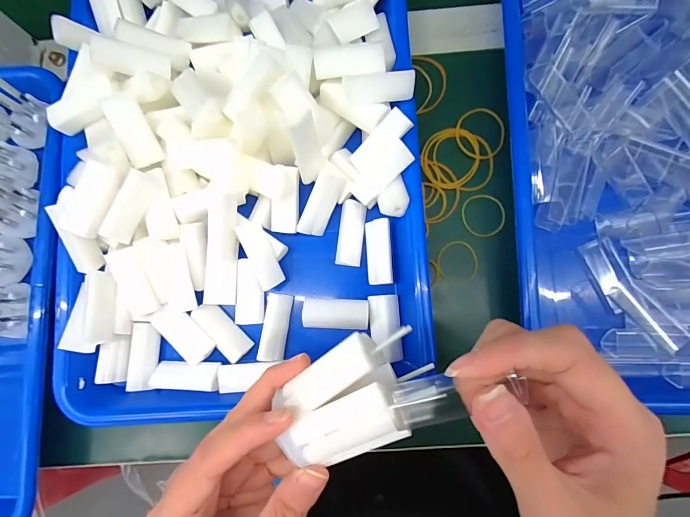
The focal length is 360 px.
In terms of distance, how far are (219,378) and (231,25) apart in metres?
0.24

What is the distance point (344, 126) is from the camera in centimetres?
26.1

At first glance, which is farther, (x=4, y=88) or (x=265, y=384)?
(x=4, y=88)

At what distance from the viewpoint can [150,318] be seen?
9.62 inches

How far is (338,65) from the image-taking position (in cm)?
23.0

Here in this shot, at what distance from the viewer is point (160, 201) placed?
0.24m

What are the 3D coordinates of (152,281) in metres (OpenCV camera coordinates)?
(-0.127, 0.015, 0.238)

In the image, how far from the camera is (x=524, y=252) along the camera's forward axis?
23.9 centimetres

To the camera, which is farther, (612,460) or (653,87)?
(653,87)

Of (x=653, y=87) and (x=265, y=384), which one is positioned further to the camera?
(x=653, y=87)

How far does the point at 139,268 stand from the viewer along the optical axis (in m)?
0.23

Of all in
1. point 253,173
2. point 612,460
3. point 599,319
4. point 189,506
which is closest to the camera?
point 612,460

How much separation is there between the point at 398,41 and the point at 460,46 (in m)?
0.07

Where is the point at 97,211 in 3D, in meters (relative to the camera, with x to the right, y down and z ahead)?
(-0.151, -0.029, 0.219)

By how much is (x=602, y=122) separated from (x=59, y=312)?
39.3 cm

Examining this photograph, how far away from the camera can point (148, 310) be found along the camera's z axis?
24.1 cm

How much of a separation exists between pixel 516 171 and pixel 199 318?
0.785 ft

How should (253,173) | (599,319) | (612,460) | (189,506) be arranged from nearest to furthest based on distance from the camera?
(612,460) < (189,506) < (253,173) < (599,319)

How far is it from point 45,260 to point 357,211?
0.22 m

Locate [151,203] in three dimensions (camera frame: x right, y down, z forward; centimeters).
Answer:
(-12.7, -3.6, 23.5)

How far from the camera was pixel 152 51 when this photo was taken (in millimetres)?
240

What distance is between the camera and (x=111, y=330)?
0.766 ft

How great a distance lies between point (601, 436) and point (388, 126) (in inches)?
7.63
